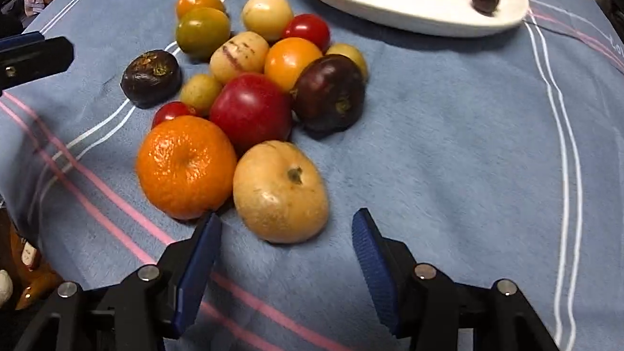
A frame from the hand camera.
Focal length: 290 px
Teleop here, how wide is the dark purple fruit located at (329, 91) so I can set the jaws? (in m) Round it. 0.04
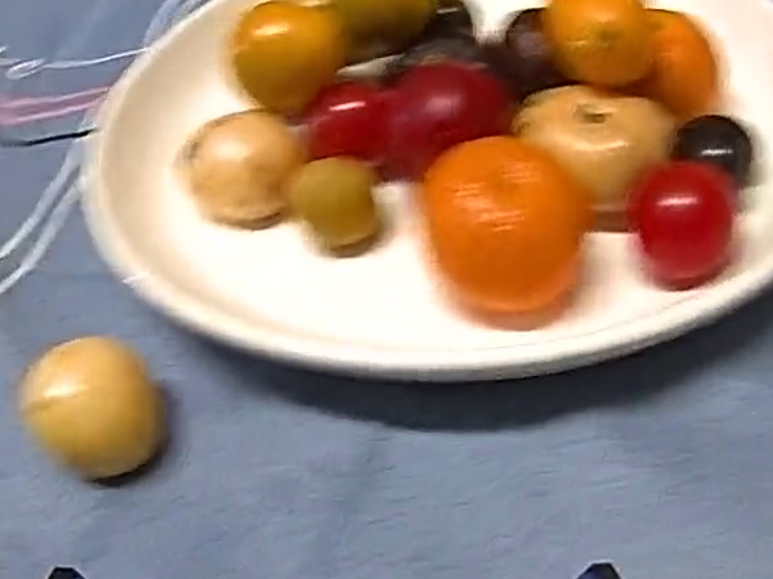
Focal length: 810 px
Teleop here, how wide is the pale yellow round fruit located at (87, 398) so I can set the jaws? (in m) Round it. 0.03
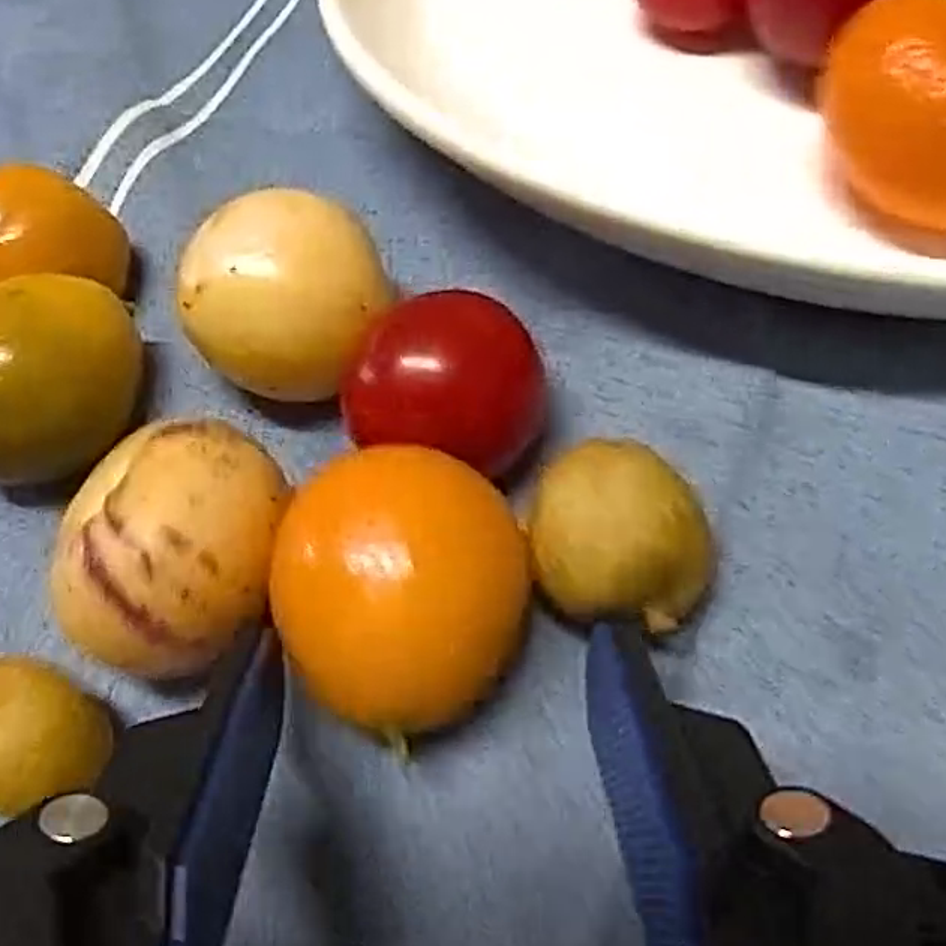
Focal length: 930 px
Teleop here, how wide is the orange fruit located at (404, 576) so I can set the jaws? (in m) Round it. 0.03
